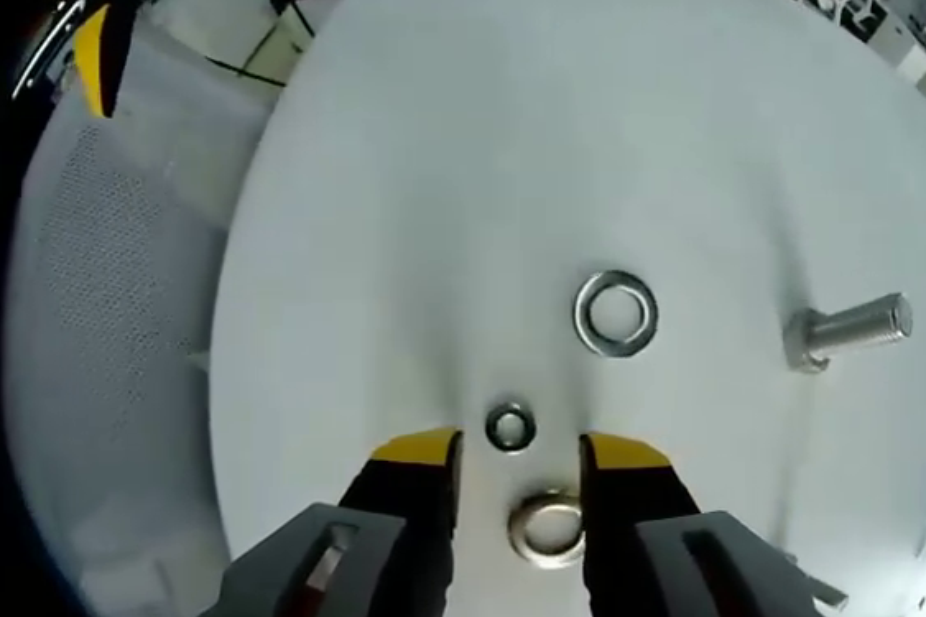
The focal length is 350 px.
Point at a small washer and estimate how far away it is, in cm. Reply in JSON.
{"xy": [619, 349], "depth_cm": 12.7}
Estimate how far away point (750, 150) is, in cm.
15.2
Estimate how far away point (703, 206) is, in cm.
14.3
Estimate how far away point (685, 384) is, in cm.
12.2
